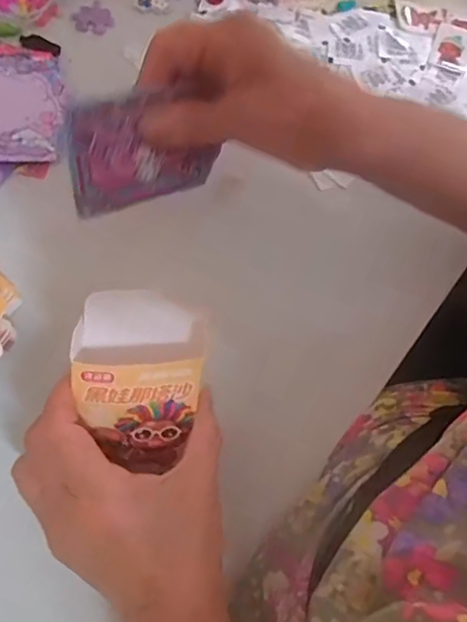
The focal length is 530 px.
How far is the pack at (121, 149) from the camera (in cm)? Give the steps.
Edges: (71, 182), (221, 144)
Physical size ≈ 8.5 cm
Size in pixels = √((221 − 71)² + (182 − 144)²) = 155 px
Distance = focal length × physical size / size in pixels = 530 × 8.5 / 155 = 29.1 cm
